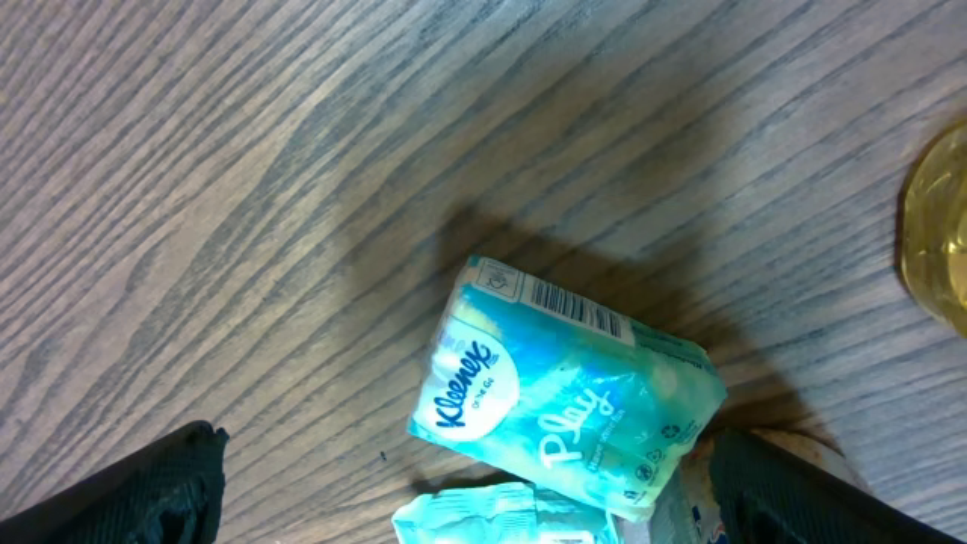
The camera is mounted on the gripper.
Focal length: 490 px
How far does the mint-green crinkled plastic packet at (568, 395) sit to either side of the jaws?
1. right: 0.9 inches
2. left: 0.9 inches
1
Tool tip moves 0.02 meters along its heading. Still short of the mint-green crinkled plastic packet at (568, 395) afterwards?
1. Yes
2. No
1
